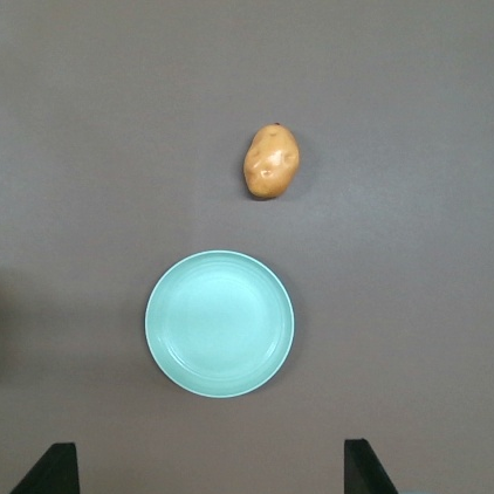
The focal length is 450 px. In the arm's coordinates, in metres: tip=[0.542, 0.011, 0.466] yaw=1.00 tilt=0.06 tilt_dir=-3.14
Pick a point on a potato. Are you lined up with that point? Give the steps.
Potato: pixel (270, 163)
Where the gripper would land: (249, 294)
Offset right in the image ≈ 0.029 m
Offset up in the image ≈ 0.166 m
Image right, in the arm's axes = (cos(yaw), sin(yaw)) = (cos(1.00), sin(1.00)) = (0.540, 0.841)
Image up, in the arm's axes = (-sin(yaw), cos(yaw)) = (-0.841, 0.540)
Move = offset right × image right + offset up × image up = 0.029 × (0.540, 0.841) + 0.166 × (-0.841, 0.540) = (-0.124, 0.114) m
Target = tip + move = (0.542, 0.011) + (-0.124, 0.114) = (0.418, 0.125) m
Distance to move = √((-0.124)² + 0.114²) = 0.168 m
Lined up (within 0.02 m)? 0.168 ≥ 0.02, so no
